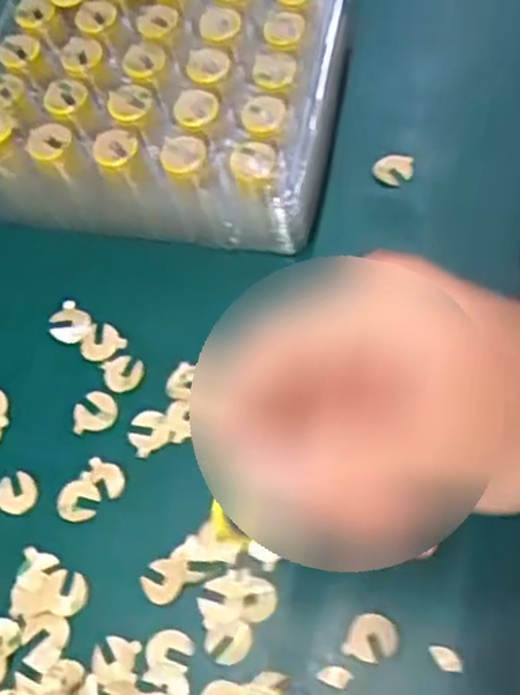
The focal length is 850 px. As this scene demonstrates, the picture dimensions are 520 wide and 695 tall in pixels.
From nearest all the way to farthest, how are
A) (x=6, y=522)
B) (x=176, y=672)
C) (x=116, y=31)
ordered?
(x=176, y=672)
(x=6, y=522)
(x=116, y=31)

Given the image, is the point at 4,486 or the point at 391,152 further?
the point at 391,152

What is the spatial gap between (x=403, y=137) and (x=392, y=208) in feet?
0.129

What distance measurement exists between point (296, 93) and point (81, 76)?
99mm

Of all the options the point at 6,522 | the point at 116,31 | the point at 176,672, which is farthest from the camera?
the point at 116,31

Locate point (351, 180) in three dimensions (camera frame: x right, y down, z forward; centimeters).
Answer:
(4.4, -7.9, 39.9)

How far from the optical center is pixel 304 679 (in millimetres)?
320

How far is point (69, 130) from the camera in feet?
1.239

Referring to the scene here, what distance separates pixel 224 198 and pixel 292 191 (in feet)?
0.096

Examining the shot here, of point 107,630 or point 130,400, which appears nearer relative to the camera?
point 107,630

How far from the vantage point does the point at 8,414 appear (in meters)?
0.378

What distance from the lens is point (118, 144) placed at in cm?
37.2

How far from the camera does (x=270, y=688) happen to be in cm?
31.9

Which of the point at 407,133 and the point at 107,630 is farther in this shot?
the point at 407,133

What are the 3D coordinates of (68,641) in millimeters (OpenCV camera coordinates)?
(-75, 114, 336)

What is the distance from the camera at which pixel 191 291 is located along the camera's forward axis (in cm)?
38.2

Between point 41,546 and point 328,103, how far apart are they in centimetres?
23.1

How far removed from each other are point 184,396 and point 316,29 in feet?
0.582

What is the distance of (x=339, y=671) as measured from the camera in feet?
1.047

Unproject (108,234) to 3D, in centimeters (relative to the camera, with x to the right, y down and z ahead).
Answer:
(-7.0, -5.3, 39.7)

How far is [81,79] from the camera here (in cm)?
38.9

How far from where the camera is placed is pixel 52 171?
0.377 m
